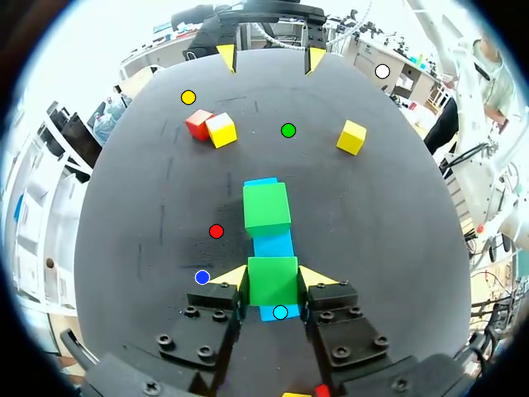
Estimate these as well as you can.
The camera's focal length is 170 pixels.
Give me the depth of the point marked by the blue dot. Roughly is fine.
0.15 m
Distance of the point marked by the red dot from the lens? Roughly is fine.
0.17 m
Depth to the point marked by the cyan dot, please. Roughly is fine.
0.11 m
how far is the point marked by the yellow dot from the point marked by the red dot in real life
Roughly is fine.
0.29 m
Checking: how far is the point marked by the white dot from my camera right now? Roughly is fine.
1.13 m
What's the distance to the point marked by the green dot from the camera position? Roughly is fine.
0.23 m
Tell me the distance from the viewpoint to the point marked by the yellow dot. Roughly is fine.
0.28 m
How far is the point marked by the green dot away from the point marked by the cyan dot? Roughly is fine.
0.22 m
